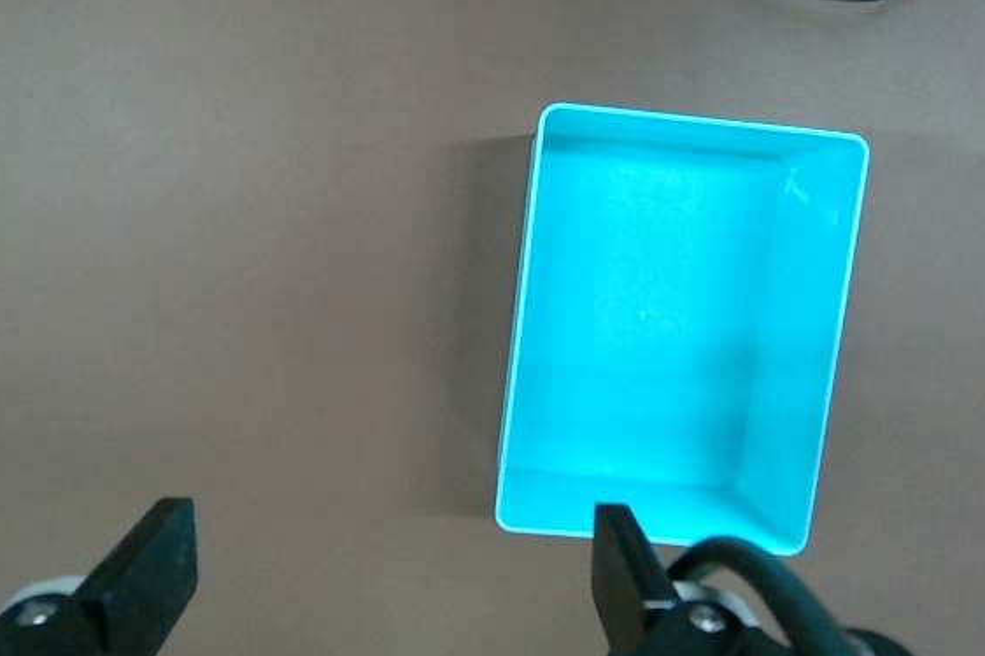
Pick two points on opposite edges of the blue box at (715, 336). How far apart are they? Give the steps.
Actual size ~ 24.8 cm
Opposite edges: (516, 314), (837, 350)
Apparent size = sqrt((837 - 516)**2 + (350 - 314)**2) = 323 px
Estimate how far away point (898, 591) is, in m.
0.62
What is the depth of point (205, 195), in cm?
58.6
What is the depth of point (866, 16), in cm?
57.1
